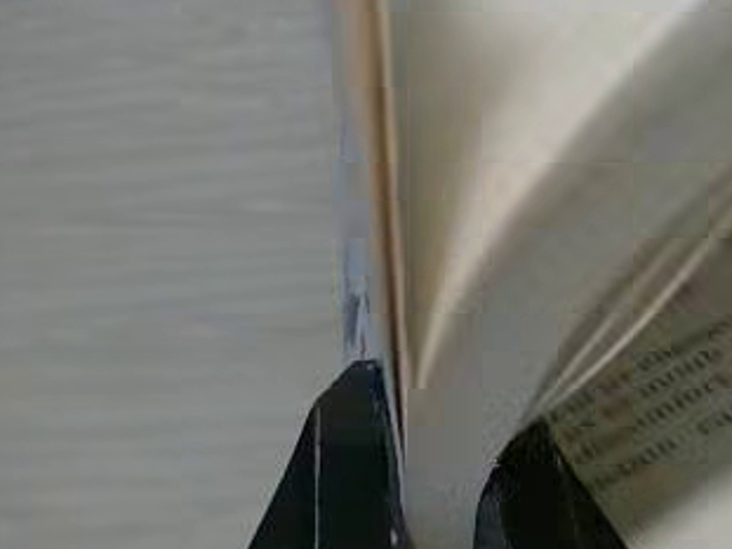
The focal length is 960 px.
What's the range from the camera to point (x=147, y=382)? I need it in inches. 35.5 inches
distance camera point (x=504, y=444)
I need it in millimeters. 75 millimeters
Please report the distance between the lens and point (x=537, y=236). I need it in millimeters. 73 millimeters
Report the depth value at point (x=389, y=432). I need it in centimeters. 7.6 centimeters
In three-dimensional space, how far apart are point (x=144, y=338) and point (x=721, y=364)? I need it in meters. 0.861 meters
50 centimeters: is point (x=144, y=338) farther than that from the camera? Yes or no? Yes
